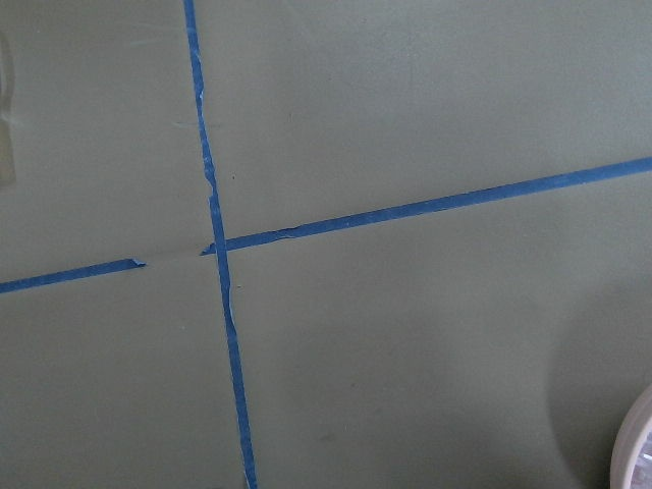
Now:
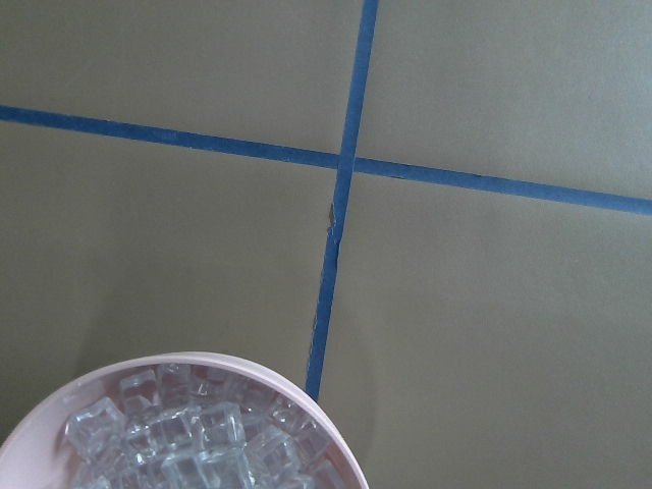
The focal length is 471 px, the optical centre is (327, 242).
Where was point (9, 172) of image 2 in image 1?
[432, 254]
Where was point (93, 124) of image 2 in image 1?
[490, 192]
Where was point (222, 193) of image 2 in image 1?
[629, 211]
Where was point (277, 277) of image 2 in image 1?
out of view
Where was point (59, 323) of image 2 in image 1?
[518, 371]
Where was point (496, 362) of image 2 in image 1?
out of view
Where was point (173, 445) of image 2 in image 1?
out of view
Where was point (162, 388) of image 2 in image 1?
out of view
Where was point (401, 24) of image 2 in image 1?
out of view
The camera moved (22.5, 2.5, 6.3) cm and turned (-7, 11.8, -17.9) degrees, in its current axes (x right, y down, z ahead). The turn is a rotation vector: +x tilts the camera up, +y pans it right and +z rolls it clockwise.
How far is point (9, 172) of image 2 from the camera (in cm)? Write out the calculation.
In image 1: (432, 254)
Lens distortion: small
Without the rotation = (432, 254) rotated by (7, -11.8, 17.9) degrees = (335, 214)
Shift in x = 335 - 9 = 326 px
Pixels from centre = 335 - 327 = 8 px
Depth = (focal length * move right - pixels from centre * move ahead) / shift = (471 * 22.5 - 8 * 6.3) / 326 = (10597.5 - 50.4) / 326 = 10547.1 / 326 = 32.4 cm
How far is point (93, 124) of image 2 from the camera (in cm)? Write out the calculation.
In image 1: (490, 192)
Lens distortion: small
Without the rotation = (490, 192) rotated by (7, -11.8, 17.9) degrees = (406, 174)
Shift in x = 406 - 93 = 313 px
Pixels from centre = 406 - 327 = 79 px
Depth = (focal length * move right - pixels from centre * move ahead) / shift = (471 * 22.5 - 79 * 6.3) / 313 = (10597.5 - 497.7) / 313 = 10099.8 / 313 = 32.3 cm
